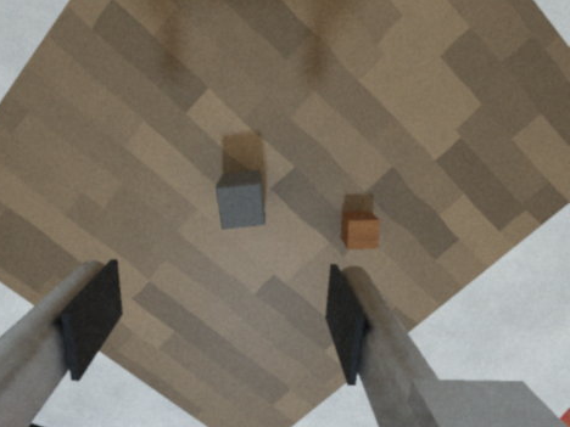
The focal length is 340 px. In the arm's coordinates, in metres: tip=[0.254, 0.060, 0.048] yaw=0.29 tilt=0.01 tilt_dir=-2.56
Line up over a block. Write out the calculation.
Block: at (240, 200)
Where the gripper would land: (239, 214)
Offset right in the picture ≈ 0.001 m
Offset up in the picture ≈ 0.009 m
Picture right, in the arm's axes = (cos(yaw), sin(yaw)) = (cos(0.29), sin(0.29)) = (0.958, 0.286)
Picture up, in the arm's axes = (-sin(yaw), cos(yaw)) = (-0.286, 0.958)
Move = offset right · picture right + offset up · picture up = 0.001 · (0.958, 0.286) + 0.009 · (-0.286, 0.958) = (-0.002, 0.009) m
New position = tip + move = (0.254, 0.060) + (-0.002, 0.009) = (0.252, 0.069) m
Distance to move = √((-0.002)² + 0.009²) = 0.009 m
Lined up to begin with (within 0.02 m)? 0.009 < 0.02, so yes
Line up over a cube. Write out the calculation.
Cube: at (359, 230)
Where the gripper would land: (239, 214)
Offset right in the picture ≈ 0.082 m
Offset up in the picture ≈ -0.016 m
Picture right, in the arm's axes = (cos(yaw), sin(yaw)) = (cos(0.29), sin(0.29)) = (0.958, 0.286)
Picture up, in the arm's axes = (-sin(yaw), cos(yaw)) = (-0.286, 0.958)
Move = offset right · picture right + offset up · picture up = 0.082 · (0.958, 0.286) + (-0.016) · (-0.286, 0.958) = (0.083, 0.008) m
New position = tip + move = (0.254, 0.060) + (0.083, 0.008) = (0.337, 0.068) m
Distance to move = √(0.083² + 0.008²) = 0.083 m
Lined up to begin with (within 0.02 m)? 0.083 ≥ 0.02, so no
